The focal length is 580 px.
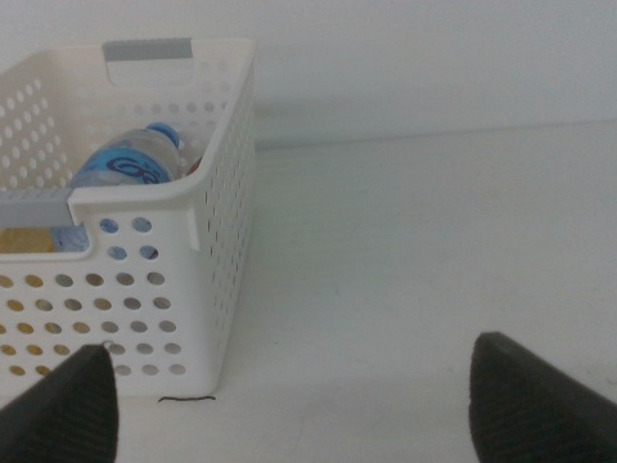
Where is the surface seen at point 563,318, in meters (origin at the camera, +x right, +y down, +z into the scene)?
(0.158, 0.054, 0.371)

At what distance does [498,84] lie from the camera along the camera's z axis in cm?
61.7

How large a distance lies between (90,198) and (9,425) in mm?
165

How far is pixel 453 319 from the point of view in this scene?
1.226 feet

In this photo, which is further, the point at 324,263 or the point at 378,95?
the point at 378,95

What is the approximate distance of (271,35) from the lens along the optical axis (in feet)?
1.88

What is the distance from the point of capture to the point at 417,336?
1.188 feet

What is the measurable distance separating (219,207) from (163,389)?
110 millimetres

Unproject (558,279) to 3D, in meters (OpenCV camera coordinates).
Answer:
(0.168, 0.033, 0.403)

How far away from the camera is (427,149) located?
0.60 meters

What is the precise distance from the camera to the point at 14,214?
238mm

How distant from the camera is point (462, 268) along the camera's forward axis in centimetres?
42.1

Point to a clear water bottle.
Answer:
(127, 165)

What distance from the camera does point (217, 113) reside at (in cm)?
48.8

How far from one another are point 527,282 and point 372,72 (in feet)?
0.95

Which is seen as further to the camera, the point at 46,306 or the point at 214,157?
the point at 46,306

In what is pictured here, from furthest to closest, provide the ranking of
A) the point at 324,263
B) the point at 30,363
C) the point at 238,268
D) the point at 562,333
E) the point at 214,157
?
the point at 324,263 → the point at 238,268 → the point at 562,333 → the point at 30,363 → the point at 214,157

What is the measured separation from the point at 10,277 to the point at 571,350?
1.002 ft
